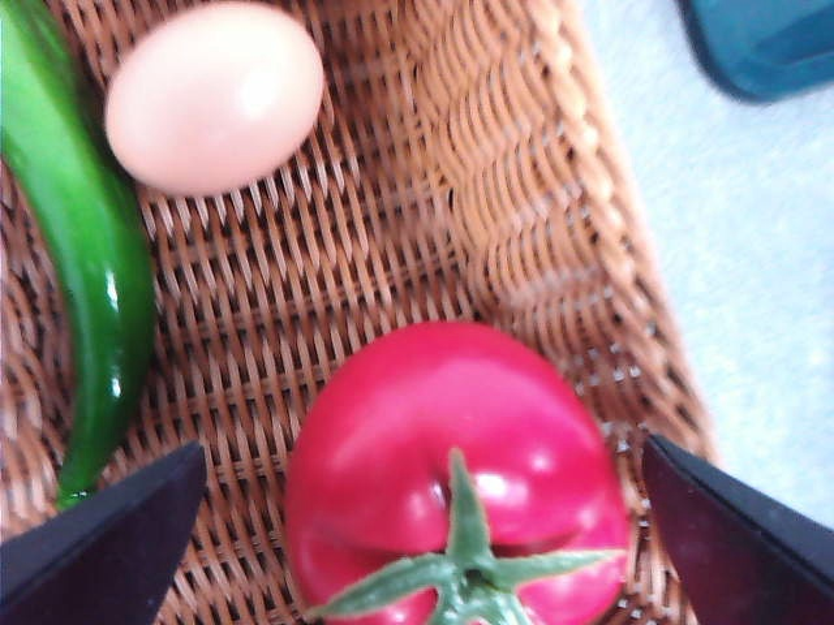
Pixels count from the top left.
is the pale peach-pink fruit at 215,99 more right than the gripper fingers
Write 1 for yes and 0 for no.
0
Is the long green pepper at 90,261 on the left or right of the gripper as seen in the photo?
left
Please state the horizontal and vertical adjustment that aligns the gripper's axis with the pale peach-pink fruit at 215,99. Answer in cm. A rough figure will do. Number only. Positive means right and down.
(-6, -7)
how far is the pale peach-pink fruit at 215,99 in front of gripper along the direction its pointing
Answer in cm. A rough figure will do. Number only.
6
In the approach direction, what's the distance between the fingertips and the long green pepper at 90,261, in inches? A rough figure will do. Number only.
2
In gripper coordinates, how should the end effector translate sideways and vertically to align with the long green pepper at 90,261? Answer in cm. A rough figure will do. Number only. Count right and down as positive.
(-9, -3)
